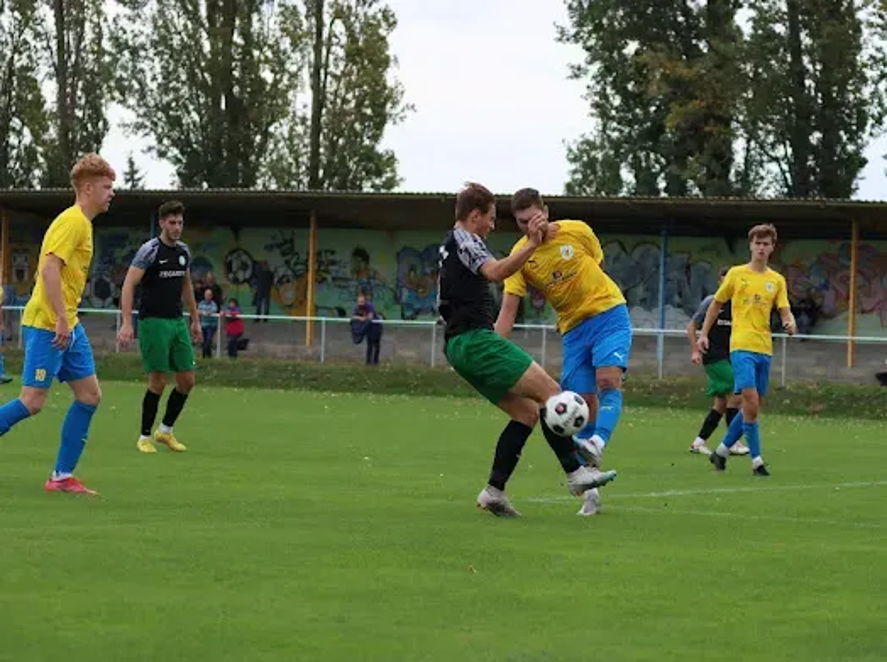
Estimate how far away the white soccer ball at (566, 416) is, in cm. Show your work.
Edges: (544, 413), (589, 413)
True span ≈ 26.5 cm
Apparent span = 589 - 544 = 45 px
Focal length ≈ 1970 px
Depth = focal length * true span / apparent span = 1970 * 26.5 / 45 = 1160.1 cm
